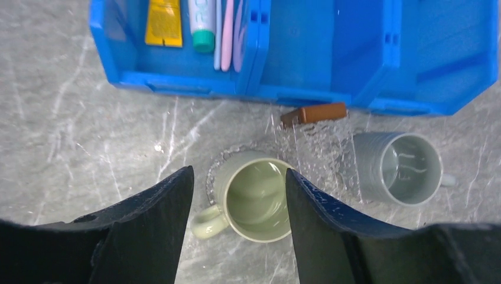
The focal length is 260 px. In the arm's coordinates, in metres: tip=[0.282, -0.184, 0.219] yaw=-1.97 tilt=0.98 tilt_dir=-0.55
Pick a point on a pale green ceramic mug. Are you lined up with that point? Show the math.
Pale green ceramic mug: pixel (249, 209)
Going straight down, the gripper lands at: (210, 167)
Offset right in the picture ≈ 0.055 m
Offset up in the picture ≈ -0.057 m
Picture right, in the arm's axes = (cos(yaw), sin(yaw)) = (cos(-1.97), sin(-1.97)) = (-0.389, -0.921)
Picture up, in the arm's axes = (-sin(yaw), cos(yaw)) = (0.921, -0.389)
Move = offset right × picture right + offset up × picture up = 0.055 × (-0.389, -0.921) + (-0.057) × (0.921, -0.389) = (-0.074, -0.028) m
Target = tip + move = (0.282, -0.184) + (-0.074, -0.028) = (0.208, -0.212) m
Distance to move = √((-0.074)² + (-0.028)²) = 0.079 m
Lined up (within 0.02 m)? 0.079 ≥ 0.02, so no
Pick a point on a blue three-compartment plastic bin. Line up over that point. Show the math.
Blue three-compartment plastic bin: pixel (391, 56)
Going straight down, the gripper lands at: (210, 167)
Offset right in the picture ≈ 0.186 m
Offset up in the picture ≈ 0.127 m
Picture right, in the arm's axes = (cos(yaw), sin(yaw)) = (cos(-1.97), sin(-1.97)) = (-0.389, -0.921)
Picture up, in the arm's axes = (-sin(yaw), cos(yaw)) = (0.921, -0.389)
Move = offset right × picture right + offset up × picture up = 0.186 × (-0.389, -0.921) + 0.127 × (0.921, -0.389) = (0.045, -0.221) m
Target = tip + move = (0.282, -0.184) + (0.045, -0.221) = (0.327, -0.405) m
Distance to move = √(0.045² + (-0.221)²) = 0.226 m
Lined up to begin with (within 0.02 m)? 0.226 ≥ 0.02, so no
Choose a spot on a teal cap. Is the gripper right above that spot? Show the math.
Teal cap: pixel (204, 44)
Going straight down, the gripper lands at: (210, 167)
Offset right in the picture ≈ -0.016 m
Offset up in the picture ≈ 0.154 m
Picture right, in the arm's axes = (cos(yaw), sin(yaw)) = (cos(-1.97), sin(-1.97)) = (-0.389, -0.921)
Picture up, in the arm's axes = (-sin(yaw), cos(yaw)) = (0.921, -0.389)
Move = offset right × picture right + offset up × picture up = -0.016 × (-0.389, -0.921) + 0.154 × (0.921, -0.389) = (0.148, -0.045) m
Target = tip + move = (0.282, -0.184) + (0.148, -0.045) = (0.430, -0.229) m
Distance to move = √(0.148² + (-0.045)²) = 0.155 m
Lined up (within 0.02 m)? 0.155 ≥ 0.02, so no
